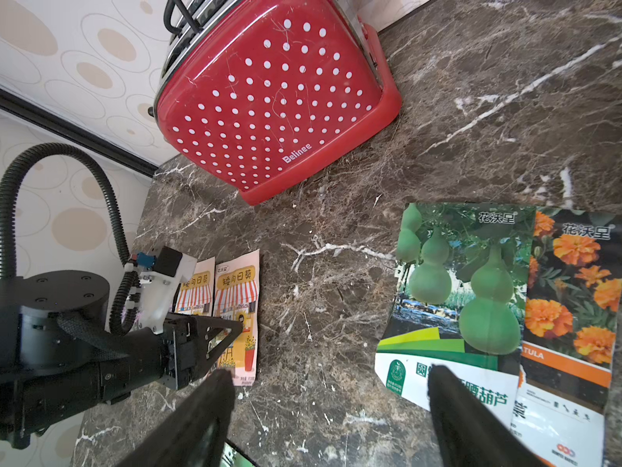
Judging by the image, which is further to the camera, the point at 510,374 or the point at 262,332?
the point at 262,332

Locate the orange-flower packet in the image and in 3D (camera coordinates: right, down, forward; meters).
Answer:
(576, 291), at (0.198, 0.041, 0.181)

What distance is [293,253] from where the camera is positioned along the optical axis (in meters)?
0.37

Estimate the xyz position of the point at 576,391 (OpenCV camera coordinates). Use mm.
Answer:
(184, 102, 168)

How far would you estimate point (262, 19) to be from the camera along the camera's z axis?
22.6cm

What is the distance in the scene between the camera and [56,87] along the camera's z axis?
61.3 cm

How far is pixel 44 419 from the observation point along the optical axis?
230 mm

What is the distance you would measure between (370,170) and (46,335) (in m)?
0.33

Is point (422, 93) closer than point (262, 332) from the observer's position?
Yes

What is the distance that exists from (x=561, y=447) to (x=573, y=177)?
0.19 metres

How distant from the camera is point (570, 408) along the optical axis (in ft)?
0.55

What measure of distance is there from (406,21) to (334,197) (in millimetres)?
269

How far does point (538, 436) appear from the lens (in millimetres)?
173

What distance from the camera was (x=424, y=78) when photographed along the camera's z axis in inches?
12.70

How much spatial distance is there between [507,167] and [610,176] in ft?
0.23

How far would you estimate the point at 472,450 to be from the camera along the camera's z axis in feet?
0.21

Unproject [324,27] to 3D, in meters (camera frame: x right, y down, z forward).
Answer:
(0.013, -0.172, 0.233)

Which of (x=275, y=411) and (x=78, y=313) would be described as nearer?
(x=78, y=313)
